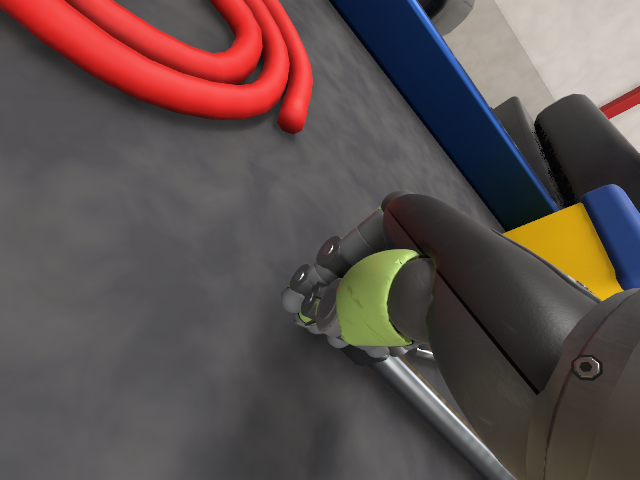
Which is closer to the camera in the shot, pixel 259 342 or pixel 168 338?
pixel 168 338

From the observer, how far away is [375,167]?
0.374 meters

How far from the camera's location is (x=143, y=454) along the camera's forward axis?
130 mm

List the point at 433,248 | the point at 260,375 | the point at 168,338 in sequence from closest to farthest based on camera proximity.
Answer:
1. the point at 433,248
2. the point at 168,338
3. the point at 260,375

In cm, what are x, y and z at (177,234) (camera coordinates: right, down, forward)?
(-7.9, -0.3, 17.8)

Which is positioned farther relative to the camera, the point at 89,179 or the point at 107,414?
the point at 89,179

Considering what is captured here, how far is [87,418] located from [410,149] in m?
0.462

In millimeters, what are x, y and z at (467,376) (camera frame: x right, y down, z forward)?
(30, 27, 65)

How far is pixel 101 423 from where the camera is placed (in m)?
0.125

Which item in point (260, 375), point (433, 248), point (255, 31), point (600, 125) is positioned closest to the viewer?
point (433, 248)

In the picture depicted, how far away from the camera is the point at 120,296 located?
0.147 m

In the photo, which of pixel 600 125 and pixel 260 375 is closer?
pixel 260 375

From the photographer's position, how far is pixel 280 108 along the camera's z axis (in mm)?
294

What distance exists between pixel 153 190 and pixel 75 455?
12.3 cm

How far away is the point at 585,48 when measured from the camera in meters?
4.698

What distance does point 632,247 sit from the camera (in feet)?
1.192

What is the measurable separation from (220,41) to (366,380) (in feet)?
0.974

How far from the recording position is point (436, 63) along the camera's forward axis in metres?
0.498

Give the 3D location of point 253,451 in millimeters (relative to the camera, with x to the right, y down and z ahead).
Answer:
(-33, 104, 158)

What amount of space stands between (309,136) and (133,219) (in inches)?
7.39

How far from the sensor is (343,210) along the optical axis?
29.5cm

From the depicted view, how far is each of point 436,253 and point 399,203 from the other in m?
0.039

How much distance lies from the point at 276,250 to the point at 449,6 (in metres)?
2.209
